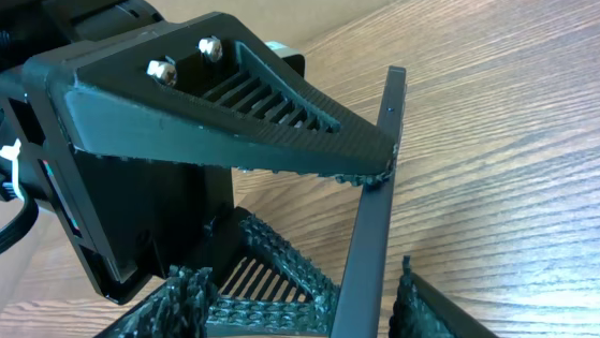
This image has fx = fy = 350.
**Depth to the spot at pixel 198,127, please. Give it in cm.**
8 cm

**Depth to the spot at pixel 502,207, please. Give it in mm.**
257 mm

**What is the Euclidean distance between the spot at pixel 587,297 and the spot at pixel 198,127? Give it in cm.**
25 cm

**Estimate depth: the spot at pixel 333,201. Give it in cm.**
35 cm

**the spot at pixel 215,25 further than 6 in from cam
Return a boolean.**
false

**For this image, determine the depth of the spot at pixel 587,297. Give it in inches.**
8 in

